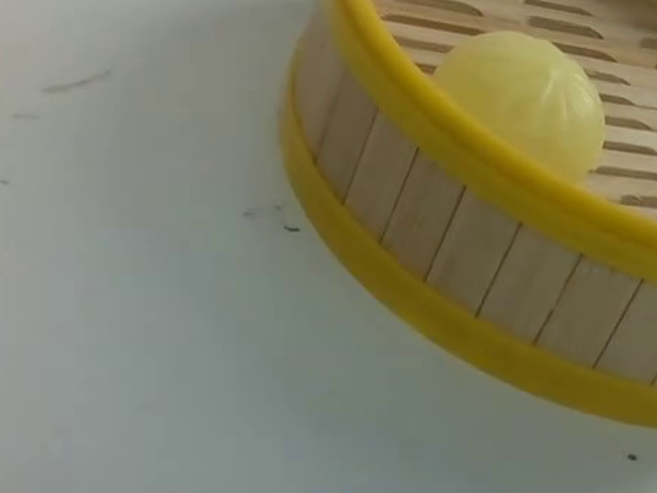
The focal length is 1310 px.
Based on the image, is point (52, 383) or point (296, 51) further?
point (296, 51)

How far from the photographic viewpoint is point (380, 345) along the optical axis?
0.37 metres

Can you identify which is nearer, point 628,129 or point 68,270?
point 68,270

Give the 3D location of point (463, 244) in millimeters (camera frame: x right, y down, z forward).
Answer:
(37, -1, 359)

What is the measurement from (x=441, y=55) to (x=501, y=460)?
14.2 cm

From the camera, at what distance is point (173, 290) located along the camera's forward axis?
367mm

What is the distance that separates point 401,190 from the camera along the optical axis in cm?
36.8

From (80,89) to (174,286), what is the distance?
85mm

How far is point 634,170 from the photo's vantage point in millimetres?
416

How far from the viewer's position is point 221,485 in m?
0.32

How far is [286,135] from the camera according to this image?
422 mm

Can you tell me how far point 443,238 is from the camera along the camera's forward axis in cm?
36.3

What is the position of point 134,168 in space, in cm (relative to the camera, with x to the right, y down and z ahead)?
(-5.6, -2.2, 40.0)

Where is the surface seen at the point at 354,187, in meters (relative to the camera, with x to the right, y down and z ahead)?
(0.008, -0.017, 0.386)

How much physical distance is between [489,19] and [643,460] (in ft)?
0.56

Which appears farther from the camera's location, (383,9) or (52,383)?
(383,9)

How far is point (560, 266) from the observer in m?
0.35

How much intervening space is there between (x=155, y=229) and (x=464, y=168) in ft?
0.30

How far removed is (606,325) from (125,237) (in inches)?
5.33

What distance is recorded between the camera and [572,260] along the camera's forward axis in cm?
34.3

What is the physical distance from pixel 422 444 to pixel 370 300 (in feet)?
0.18
